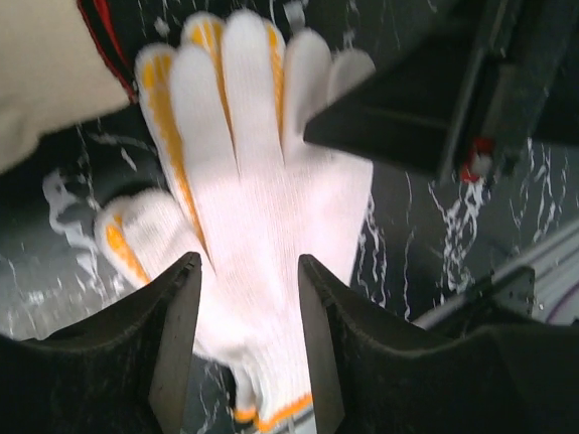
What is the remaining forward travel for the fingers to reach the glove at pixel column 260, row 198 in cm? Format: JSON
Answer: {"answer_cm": 6.5}
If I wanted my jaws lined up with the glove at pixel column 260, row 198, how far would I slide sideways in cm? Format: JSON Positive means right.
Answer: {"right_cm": 0.5}
